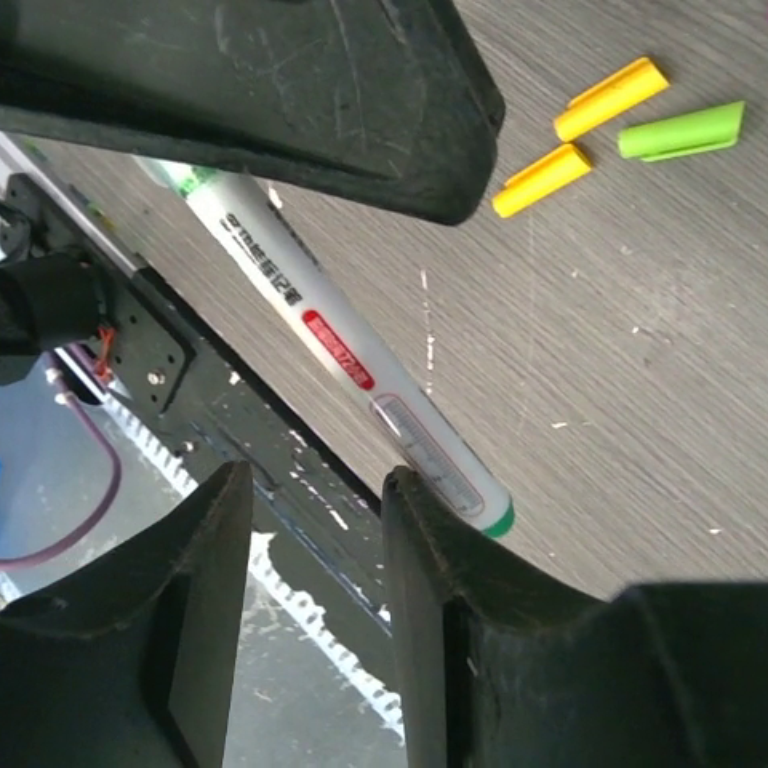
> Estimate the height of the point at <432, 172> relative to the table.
213 millimetres.
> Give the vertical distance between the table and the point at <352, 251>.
0 millimetres.
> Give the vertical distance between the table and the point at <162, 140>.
236 millimetres.
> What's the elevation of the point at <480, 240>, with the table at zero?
0 millimetres.
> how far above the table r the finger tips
197 millimetres.
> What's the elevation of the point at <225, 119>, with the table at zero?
228 millimetres.
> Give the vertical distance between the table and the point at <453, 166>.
211 millimetres.
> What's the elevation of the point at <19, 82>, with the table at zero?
245 millimetres.
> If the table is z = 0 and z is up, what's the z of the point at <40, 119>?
246 millimetres.
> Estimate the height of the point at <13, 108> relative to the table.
249 millimetres.
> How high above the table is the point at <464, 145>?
210 millimetres.
